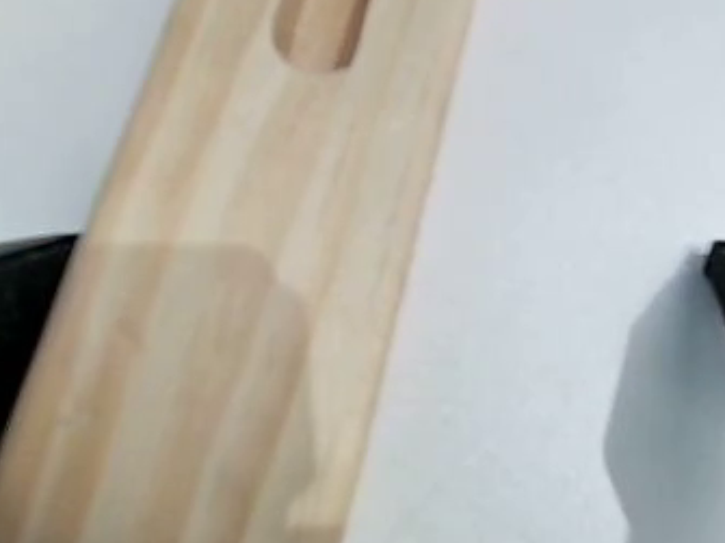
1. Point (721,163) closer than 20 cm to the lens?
yes
